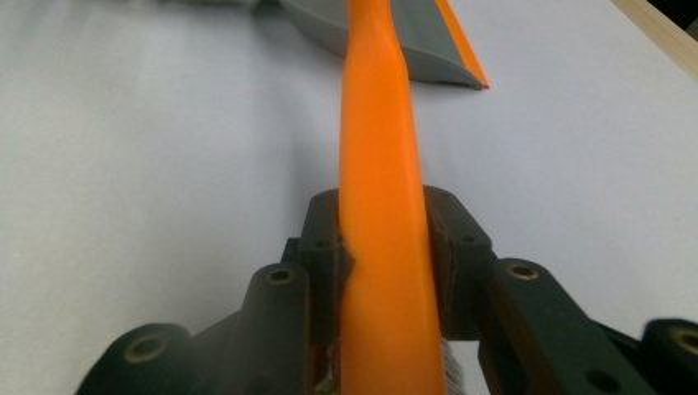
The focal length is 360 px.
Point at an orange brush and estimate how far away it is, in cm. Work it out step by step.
Position in the image: (379, 229)
Edge pixels: (339, 198), (423, 197)
Apparent span = √((423 - 339)² + (198 - 197)²) = 84 px
True span ≈ 2.1 cm
Depth = focal length · true span / apparent span = 360 · 2.1 / 84 = 9.0 cm
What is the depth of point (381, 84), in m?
0.098
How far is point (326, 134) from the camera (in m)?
0.192
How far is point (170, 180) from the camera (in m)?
0.164
